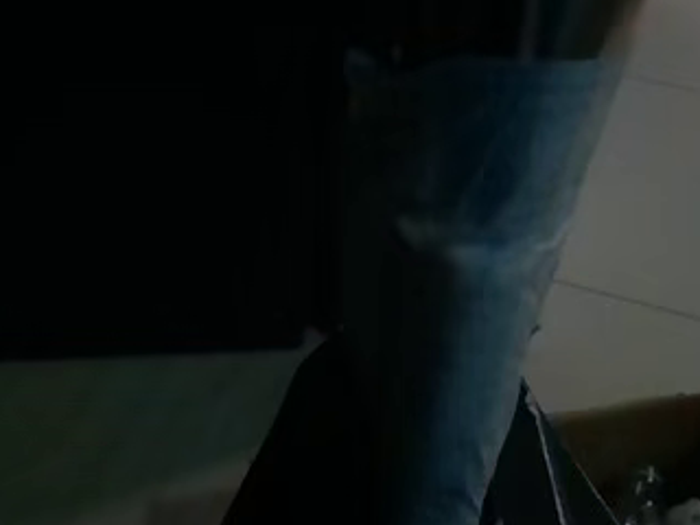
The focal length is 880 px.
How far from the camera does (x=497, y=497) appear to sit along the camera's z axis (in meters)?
0.072

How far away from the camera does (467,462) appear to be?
65mm

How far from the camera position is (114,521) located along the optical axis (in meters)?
0.852

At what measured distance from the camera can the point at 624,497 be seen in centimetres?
78.9

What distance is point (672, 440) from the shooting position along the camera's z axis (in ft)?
2.634

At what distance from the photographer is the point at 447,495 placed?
0.217ft

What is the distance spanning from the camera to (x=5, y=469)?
34.78 inches
